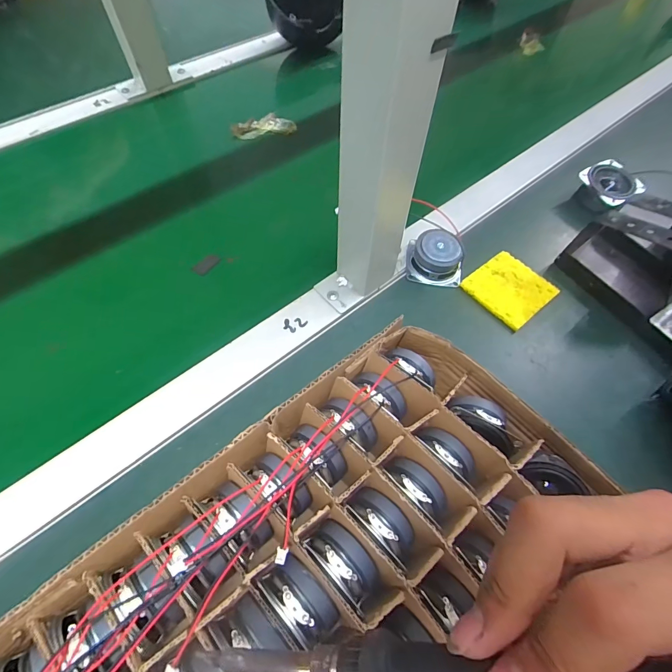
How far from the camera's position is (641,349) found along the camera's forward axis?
0.305 m

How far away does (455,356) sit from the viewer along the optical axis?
0.265 metres

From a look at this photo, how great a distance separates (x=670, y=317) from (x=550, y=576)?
12.34 inches

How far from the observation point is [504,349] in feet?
1.090

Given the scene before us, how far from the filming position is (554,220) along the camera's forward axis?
15.98 inches

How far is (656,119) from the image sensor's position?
1.803 ft

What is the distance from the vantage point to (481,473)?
242 mm

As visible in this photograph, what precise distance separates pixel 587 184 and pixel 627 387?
22.8cm

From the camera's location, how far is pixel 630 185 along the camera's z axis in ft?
1.249

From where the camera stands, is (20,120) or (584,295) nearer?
(584,295)

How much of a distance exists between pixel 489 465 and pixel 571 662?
133mm

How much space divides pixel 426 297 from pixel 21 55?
0.718 meters

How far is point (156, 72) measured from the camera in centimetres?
49.8

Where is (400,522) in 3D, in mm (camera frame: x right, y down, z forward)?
(38, 109, 214)

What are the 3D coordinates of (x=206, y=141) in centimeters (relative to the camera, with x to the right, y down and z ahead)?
(-21.1, -31.7, 59.8)

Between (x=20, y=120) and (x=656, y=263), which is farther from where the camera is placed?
(x=20, y=120)

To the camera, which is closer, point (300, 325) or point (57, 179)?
point (300, 325)

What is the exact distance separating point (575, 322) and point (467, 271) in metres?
0.107

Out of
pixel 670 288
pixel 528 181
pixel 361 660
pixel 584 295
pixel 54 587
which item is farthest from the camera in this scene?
pixel 528 181

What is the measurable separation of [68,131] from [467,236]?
1.692 ft

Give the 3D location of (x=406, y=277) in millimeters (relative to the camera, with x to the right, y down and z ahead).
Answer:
(67, -56, 349)

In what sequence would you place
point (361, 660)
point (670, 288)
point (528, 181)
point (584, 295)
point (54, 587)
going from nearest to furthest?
1. point (361, 660)
2. point (54, 587)
3. point (670, 288)
4. point (584, 295)
5. point (528, 181)

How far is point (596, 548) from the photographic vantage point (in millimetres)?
123
